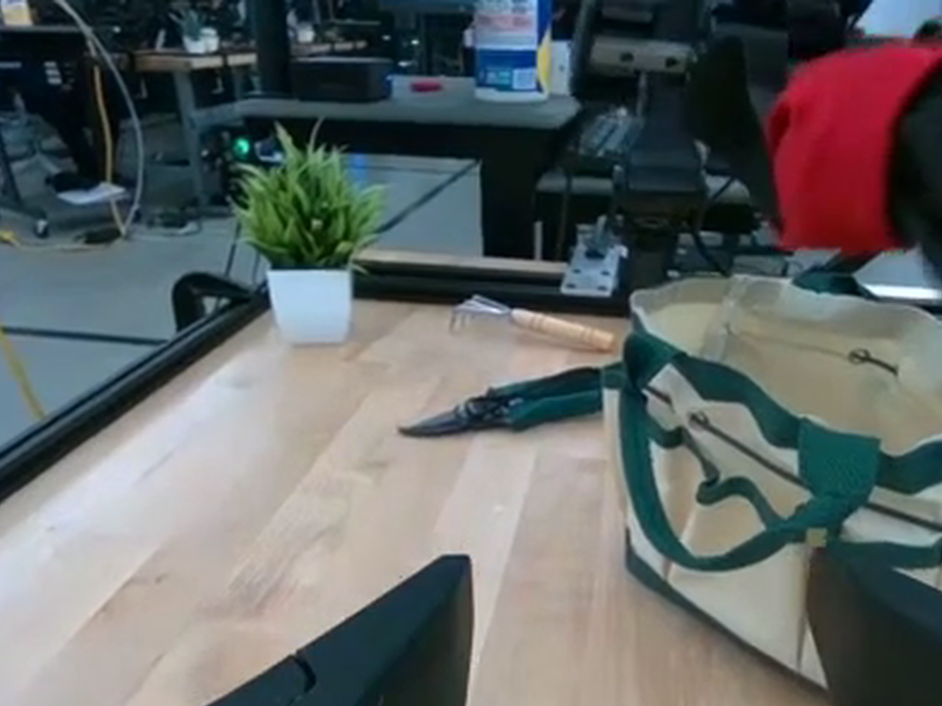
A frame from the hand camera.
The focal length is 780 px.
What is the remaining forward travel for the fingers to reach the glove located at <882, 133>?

approximately 177 mm

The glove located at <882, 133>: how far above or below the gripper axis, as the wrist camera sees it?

up by 64 mm

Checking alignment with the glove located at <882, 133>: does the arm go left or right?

right

